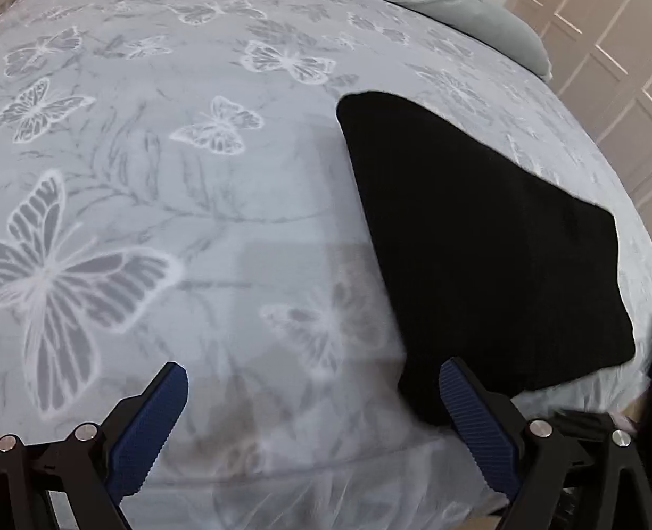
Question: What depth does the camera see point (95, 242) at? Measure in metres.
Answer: About 0.158 metres from the camera.

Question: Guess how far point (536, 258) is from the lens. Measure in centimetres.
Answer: Point (536, 258) sits about 19.2 centimetres away.

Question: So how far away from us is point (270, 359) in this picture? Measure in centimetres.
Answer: Depth: 16.0 centimetres.

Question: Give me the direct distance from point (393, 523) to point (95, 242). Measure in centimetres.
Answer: About 23.1 centimetres.

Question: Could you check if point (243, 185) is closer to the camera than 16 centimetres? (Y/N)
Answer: N.

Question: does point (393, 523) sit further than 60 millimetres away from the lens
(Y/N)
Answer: Y.

